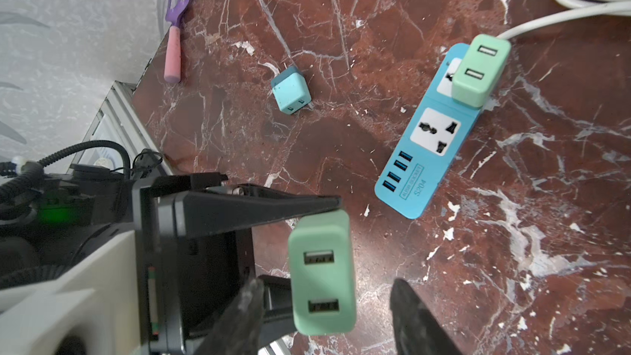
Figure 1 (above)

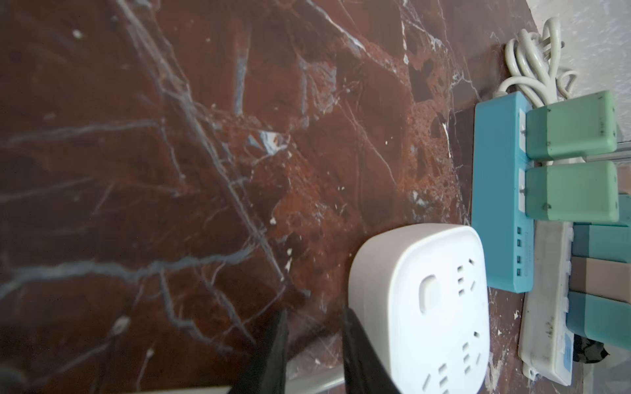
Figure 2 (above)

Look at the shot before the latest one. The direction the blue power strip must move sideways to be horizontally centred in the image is left.
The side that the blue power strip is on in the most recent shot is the right.
